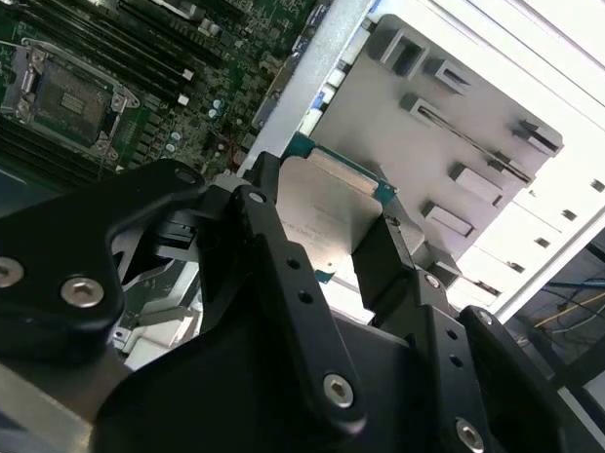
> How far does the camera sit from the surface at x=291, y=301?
approximately 7.5 cm
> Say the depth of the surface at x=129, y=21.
approximately 31.2 cm
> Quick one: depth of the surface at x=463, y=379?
approximately 8.1 cm
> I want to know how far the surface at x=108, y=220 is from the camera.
approximately 7.7 cm
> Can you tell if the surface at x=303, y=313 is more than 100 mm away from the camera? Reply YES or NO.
NO
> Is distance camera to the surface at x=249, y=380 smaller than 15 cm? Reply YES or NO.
YES
